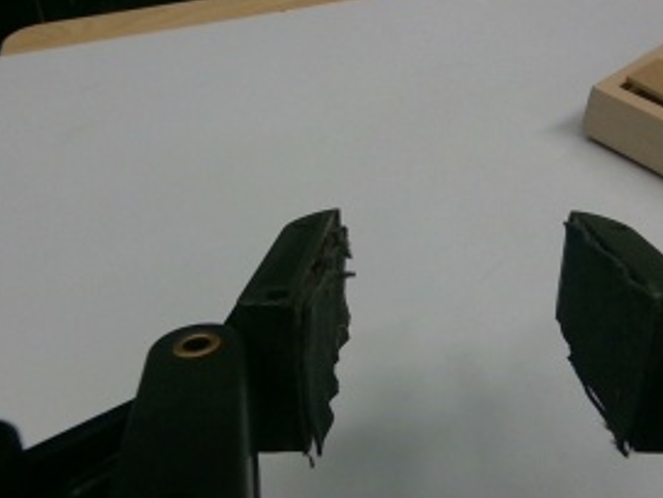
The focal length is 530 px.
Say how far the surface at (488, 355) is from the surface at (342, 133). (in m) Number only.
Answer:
0.147
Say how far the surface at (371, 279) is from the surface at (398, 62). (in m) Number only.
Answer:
0.173
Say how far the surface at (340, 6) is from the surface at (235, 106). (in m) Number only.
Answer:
0.139
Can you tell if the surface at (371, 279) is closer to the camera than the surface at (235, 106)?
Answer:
yes
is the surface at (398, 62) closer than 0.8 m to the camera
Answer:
yes
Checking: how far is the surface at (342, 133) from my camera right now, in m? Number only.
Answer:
0.279
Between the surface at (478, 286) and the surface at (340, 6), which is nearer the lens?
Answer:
surface at (478, 286)
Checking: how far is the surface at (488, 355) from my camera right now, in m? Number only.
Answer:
0.180
